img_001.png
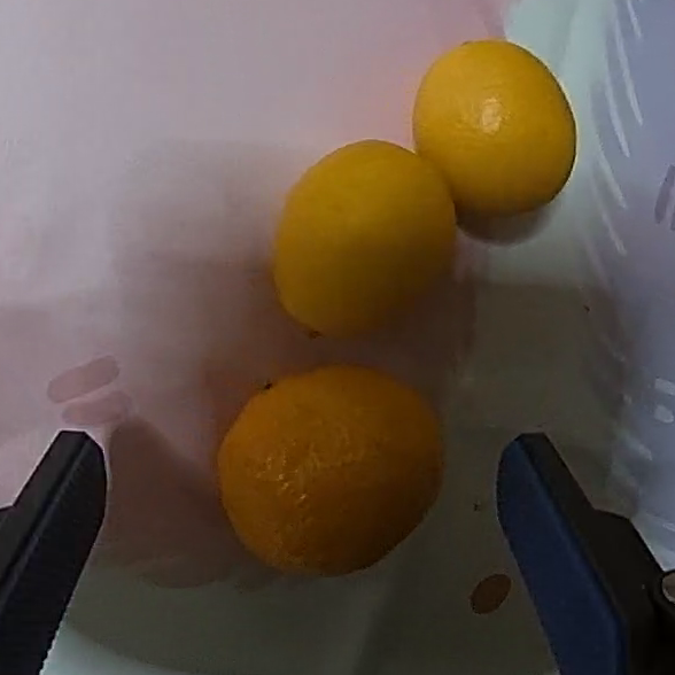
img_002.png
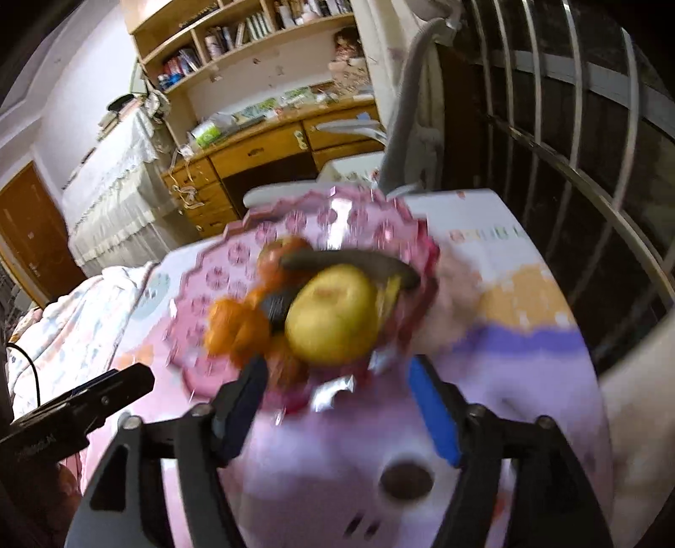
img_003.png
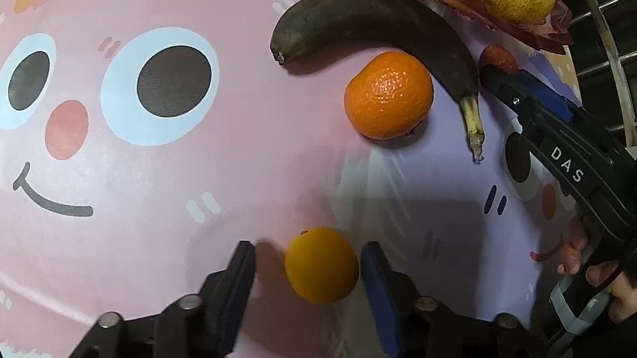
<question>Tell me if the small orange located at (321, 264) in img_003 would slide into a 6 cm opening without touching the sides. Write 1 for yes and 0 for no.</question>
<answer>1</answer>
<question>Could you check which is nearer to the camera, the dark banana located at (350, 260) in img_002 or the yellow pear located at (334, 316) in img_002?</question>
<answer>Comparing the dark banana located at (350, 260) in img_002 with the yellow pear located at (334, 316) in img_002, the nearer to the camera is the yellow pear.</answer>
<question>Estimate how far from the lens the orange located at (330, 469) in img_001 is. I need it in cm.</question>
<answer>Relative to the camera, the orange located at (330, 469) in img_001 sits at a depth of 11.0 cm.</answer>
